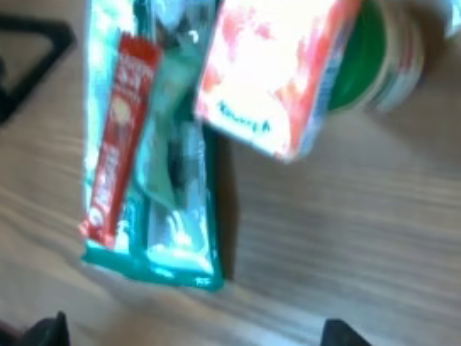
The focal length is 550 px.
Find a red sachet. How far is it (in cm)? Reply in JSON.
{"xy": [139, 53], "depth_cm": 35.6}
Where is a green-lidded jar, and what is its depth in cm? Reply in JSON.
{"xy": [385, 48], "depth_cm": 24.5}
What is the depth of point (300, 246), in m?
0.349
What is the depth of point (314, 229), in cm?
34.2
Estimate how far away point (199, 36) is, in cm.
37.2
